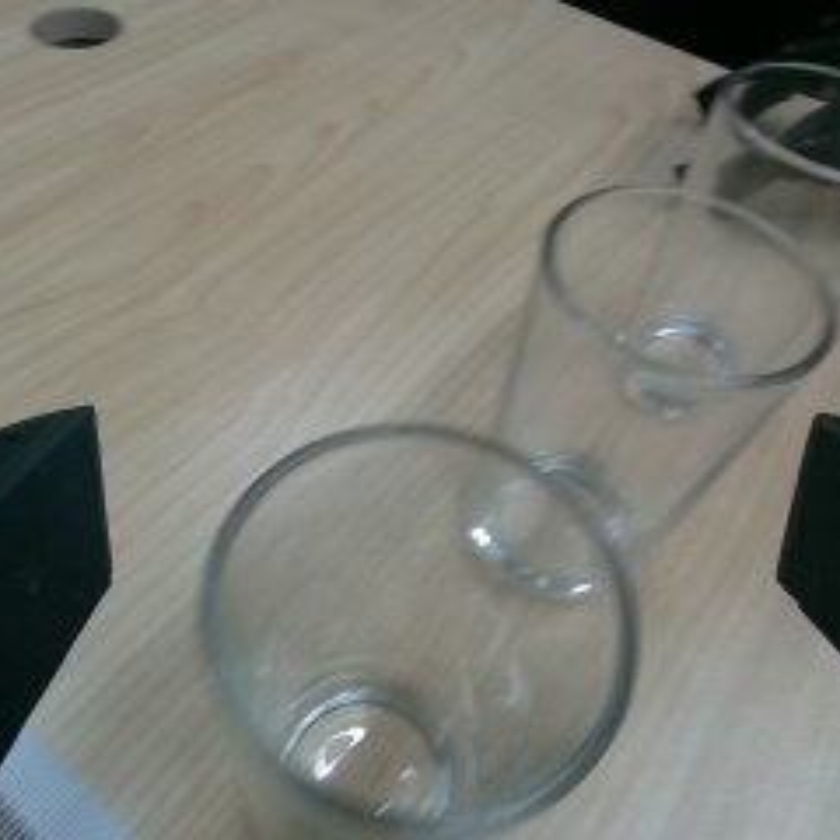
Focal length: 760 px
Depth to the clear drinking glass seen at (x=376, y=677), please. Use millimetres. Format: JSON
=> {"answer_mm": 200}
